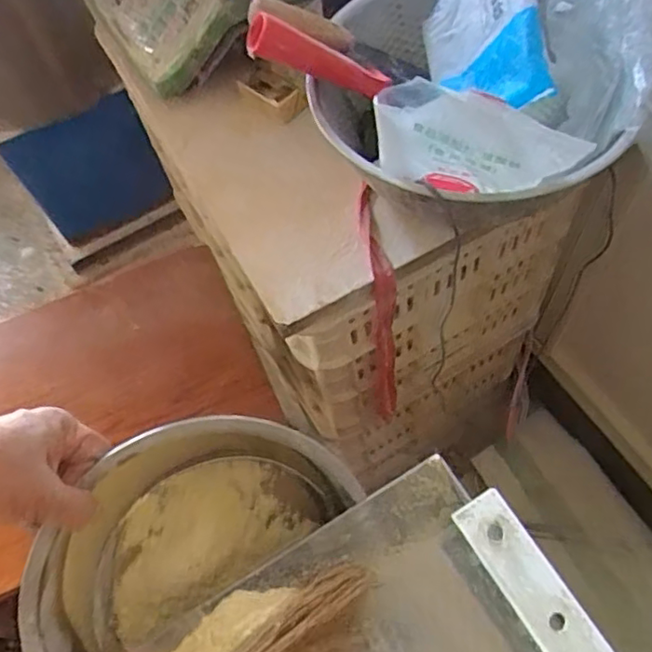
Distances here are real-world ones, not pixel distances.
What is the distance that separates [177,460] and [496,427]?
713mm

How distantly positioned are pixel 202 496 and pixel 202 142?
32.4 centimetres

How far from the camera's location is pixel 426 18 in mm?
525

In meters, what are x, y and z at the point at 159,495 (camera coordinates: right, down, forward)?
(-0.120, 0.124, 0.453)

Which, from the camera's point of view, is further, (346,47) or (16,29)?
(16,29)

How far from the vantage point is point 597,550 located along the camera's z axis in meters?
0.738

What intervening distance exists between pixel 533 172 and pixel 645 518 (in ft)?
2.472

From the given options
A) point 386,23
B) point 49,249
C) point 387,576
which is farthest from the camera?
point 49,249

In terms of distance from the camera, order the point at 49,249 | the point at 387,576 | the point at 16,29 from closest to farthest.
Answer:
1. the point at 387,576
2. the point at 16,29
3. the point at 49,249

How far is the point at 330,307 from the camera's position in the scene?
0.477 m

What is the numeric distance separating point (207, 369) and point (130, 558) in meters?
0.186

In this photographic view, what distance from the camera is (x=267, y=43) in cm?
41.9

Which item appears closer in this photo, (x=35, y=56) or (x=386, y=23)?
(x=386, y=23)

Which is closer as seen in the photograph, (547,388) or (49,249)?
(547,388)

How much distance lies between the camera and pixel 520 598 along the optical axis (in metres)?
0.364

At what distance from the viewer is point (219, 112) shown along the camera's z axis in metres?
0.578

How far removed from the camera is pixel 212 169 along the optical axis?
0.574 m

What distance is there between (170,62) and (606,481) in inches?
33.21

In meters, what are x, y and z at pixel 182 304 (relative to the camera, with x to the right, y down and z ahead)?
(-0.142, -0.022, 0.619)

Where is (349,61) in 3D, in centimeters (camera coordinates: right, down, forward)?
(1.8, -19.4, 44.8)

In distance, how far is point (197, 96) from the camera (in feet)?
1.896

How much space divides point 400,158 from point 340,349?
204mm

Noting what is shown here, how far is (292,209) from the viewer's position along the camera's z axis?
0.531 metres
